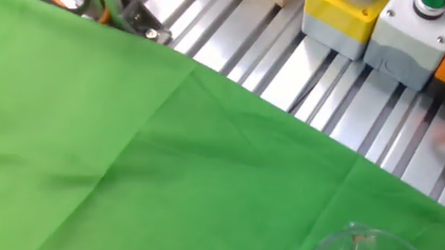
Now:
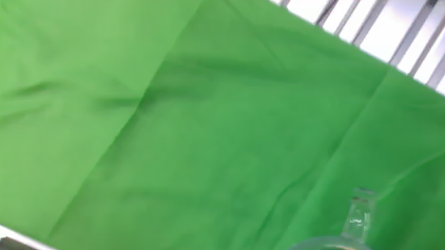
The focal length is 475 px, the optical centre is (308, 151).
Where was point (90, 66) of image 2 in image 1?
[46, 142]
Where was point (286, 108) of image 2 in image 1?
[256, 192]
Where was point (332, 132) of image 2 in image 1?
[303, 217]
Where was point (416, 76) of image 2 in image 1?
[382, 166]
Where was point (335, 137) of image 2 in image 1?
[306, 223]
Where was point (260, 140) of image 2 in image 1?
[228, 224]
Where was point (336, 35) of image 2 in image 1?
[308, 124]
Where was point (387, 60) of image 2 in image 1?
[355, 149]
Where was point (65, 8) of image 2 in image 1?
[27, 84]
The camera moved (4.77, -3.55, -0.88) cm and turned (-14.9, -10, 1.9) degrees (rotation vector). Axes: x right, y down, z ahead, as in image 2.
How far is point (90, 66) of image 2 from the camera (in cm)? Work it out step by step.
Match in image 1: (46, 142)
Lens distortion: small
Without the rotation = (46, 142) rotated by (14.9, 10, -1.9) degrees = (137, 27)
Disparity in x = 137 − 90 = 47 px
Pixels from centre = 137 − 308 = -171 px
Depth = (focal length × move right − pixels from centre × move ahead) ÷ disparity = (475 × 4.77 − (-171) × (-0.88)) ÷ 47 = (2265.75 − 150.48) ÷ 47 = 2115.27 ÷ 47 = 45.0 cm
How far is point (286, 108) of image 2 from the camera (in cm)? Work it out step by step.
Match in image 1: (256, 192)
Lens distortion: small
Without the rotation = (256, 192) rotated by (14.9, 10, -1.9) degrees = (339, 68)
Disparity in x = 339 − 286 = 53 px
Pixels from centre = 339 − 308 = 31 px
Depth = (focal length × move right − pixels from centre × move ahead) ÷ disparity = (475 × 4.77 − 31 × (-0.88)) ÷ 53 = (2265.75 − (-27.28)) ÷ 53 = 2293.03 ÷ 53 = 43.3 cm
